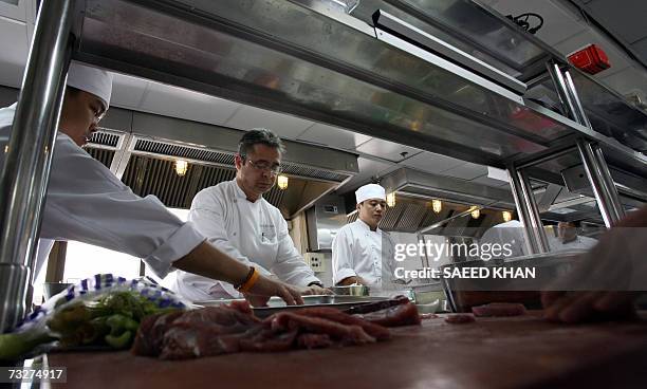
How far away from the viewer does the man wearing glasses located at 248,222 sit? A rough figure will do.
168cm
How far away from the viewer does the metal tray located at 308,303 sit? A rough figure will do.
104cm
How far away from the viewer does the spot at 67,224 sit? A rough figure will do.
80cm
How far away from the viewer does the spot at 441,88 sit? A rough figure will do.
101cm
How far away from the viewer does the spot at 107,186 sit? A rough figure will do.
82cm
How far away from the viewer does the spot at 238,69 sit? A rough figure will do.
85cm
